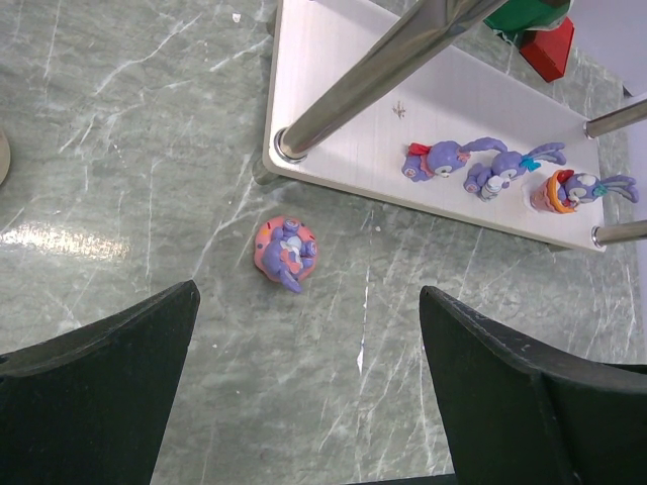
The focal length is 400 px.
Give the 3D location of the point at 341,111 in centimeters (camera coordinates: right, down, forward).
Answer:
(1.2, -8.4, 25.0)

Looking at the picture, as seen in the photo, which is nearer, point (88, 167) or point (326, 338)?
point (88, 167)

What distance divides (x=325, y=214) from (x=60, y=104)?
0.795 feet

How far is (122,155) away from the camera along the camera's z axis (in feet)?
1.048

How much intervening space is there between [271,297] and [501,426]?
0.296m

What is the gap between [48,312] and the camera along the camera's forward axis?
28.0cm

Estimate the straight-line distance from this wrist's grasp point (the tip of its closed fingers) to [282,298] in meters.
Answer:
0.224

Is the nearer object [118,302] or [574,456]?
[574,456]

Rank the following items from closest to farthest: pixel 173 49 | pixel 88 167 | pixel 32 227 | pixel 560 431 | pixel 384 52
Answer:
pixel 560 431 → pixel 384 52 → pixel 32 227 → pixel 88 167 → pixel 173 49

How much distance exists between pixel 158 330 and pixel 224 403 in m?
0.241

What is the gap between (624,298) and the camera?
0.674 meters

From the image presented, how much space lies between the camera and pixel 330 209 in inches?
16.08

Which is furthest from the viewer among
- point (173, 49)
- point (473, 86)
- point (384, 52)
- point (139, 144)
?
point (473, 86)

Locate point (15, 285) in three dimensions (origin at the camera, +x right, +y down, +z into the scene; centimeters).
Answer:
(-21.4, 2.8, 27.3)

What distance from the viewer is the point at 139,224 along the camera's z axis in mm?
318

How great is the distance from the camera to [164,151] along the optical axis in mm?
336

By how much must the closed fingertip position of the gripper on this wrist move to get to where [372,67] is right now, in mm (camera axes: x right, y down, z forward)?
(33, -115, 65)

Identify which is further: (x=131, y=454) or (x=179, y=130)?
(x=179, y=130)

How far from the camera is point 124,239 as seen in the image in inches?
12.25

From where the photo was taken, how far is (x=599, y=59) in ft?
2.493

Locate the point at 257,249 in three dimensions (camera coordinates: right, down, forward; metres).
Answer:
(-0.057, 0.004, 0.351)

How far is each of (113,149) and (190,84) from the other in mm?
93

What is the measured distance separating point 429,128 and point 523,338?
34.8 cm

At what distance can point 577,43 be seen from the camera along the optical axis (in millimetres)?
735

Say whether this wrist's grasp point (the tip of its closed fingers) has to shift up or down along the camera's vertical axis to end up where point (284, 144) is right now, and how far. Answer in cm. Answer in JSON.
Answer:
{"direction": "up", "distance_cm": 9.6}

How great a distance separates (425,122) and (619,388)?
1.275 ft

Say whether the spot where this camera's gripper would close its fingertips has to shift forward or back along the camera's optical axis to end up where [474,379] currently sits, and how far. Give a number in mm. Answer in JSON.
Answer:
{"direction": "back", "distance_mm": 56}
